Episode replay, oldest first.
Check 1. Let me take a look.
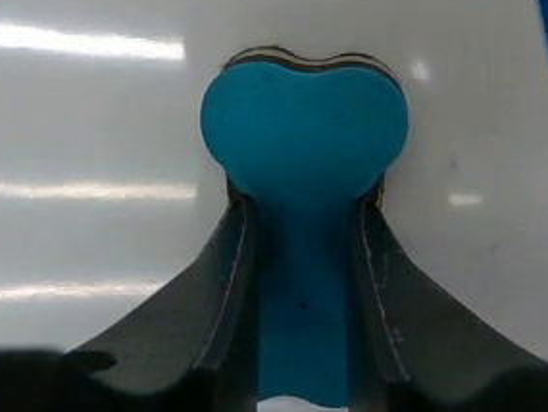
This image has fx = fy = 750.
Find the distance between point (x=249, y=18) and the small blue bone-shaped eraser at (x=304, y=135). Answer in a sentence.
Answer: My estimate is 13.8 centimetres.
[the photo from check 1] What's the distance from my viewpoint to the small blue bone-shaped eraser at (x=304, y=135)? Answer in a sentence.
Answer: It's roughly 14.4 centimetres from the lens.
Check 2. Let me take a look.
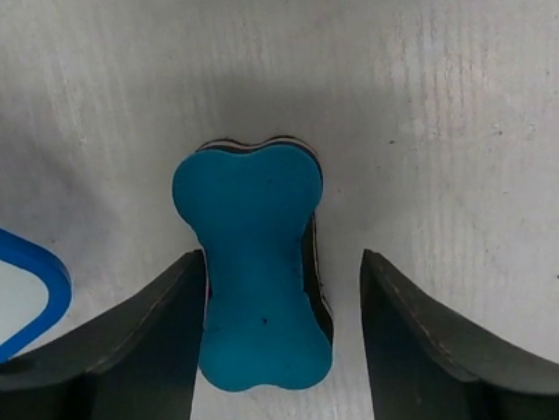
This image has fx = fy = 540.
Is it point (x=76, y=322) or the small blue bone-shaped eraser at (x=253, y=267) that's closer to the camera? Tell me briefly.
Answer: Closer: the small blue bone-shaped eraser at (x=253, y=267)
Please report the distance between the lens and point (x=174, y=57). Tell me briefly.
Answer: 15.2 centimetres.
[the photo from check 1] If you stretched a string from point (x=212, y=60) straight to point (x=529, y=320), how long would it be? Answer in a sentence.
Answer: I'd say 13.8 centimetres.
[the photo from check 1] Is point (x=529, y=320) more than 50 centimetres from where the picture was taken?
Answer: nope
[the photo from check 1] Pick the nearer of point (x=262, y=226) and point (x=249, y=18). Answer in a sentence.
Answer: Pretty sure it's point (x=262, y=226).
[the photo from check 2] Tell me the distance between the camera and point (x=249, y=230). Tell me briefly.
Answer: Close to 14.3 centimetres.
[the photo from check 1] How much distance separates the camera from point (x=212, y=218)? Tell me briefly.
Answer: 25.0 centimetres from the camera.
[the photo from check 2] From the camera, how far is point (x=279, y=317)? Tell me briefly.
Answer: Estimated at 14.9 centimetres.
